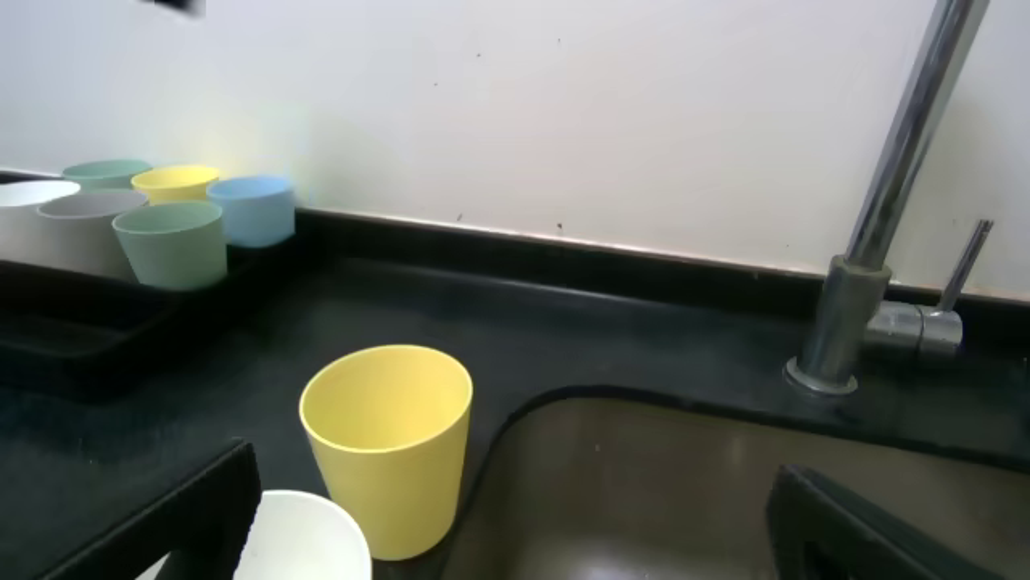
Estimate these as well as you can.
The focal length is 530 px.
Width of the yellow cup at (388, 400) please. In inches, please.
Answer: 3 inches
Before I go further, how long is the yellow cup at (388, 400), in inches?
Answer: 4 inches
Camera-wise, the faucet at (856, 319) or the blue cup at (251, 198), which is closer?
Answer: the faucet
